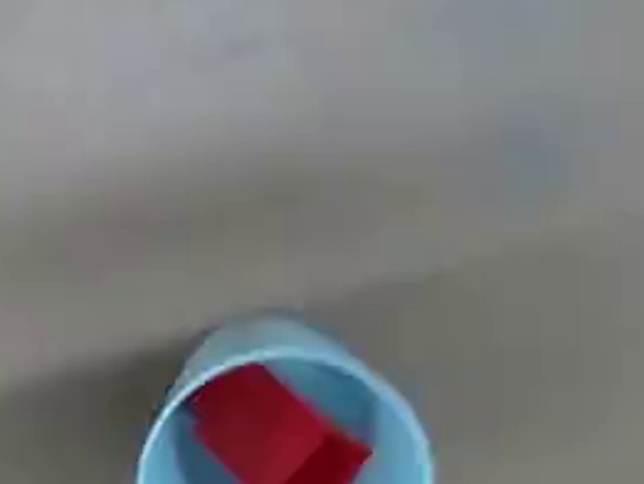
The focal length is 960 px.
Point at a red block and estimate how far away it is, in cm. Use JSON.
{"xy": [275, 443], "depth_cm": 27.4}
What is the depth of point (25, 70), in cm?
31.0
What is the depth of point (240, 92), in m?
0.312
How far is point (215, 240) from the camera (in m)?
0.319
